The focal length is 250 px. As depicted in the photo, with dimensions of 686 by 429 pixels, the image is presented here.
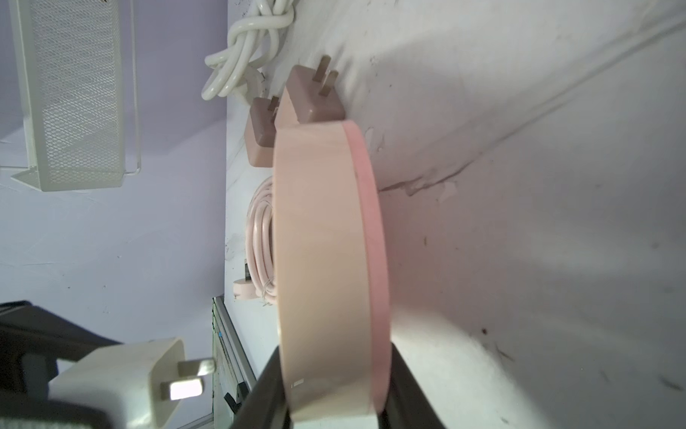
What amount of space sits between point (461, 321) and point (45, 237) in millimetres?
563

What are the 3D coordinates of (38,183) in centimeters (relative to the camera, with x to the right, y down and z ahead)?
(-30.7, -2.8, 24.2)

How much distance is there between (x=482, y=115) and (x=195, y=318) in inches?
24.36

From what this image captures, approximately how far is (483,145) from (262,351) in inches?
11.78

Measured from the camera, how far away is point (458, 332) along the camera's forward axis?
0.11m

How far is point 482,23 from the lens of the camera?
9.3 cm

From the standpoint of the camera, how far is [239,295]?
25.0 cm

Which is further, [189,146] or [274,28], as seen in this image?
[189,146]

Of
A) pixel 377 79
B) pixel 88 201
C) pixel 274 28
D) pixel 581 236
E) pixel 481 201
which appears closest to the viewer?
pixel 581 236

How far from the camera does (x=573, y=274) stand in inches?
3.06

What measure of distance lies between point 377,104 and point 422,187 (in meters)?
0.05

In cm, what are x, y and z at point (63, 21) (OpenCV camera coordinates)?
(-28.4, -18.2, 24.3)

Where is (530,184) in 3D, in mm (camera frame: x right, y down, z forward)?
(60, -9, 85)

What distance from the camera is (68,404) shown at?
0.319ft

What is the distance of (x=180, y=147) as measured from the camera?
430 millimetres

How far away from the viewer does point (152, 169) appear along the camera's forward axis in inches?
16.34

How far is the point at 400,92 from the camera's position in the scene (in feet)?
0.40

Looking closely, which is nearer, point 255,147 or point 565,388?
point 565,388

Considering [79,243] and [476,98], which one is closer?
[476,98]

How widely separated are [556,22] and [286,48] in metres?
0.20

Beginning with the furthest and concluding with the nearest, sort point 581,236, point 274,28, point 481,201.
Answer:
point 274,28, point 481,201, point 581,236

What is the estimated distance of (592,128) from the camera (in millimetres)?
73
